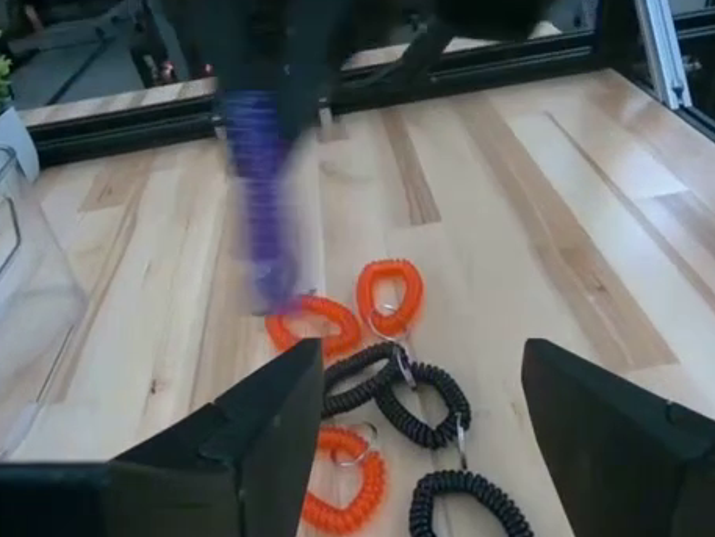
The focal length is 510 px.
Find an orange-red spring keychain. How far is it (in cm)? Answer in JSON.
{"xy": [388, 324], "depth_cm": 30.1}
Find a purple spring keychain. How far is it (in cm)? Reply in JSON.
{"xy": [249, 104], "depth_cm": 14.7}
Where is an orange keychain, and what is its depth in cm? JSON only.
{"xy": [340, 343], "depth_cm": 29.4}
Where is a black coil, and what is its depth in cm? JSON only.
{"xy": [441, 482], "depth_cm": 22.2}
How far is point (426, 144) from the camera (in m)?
0.474
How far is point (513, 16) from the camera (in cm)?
15.7
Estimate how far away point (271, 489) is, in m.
0.072
